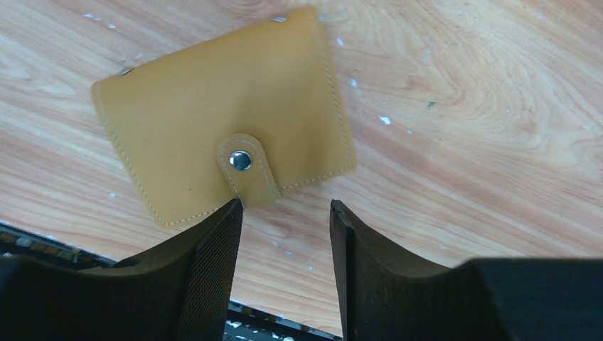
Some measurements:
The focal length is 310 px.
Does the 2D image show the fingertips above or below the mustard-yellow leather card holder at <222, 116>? below
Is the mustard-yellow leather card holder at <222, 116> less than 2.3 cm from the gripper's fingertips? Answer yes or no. no
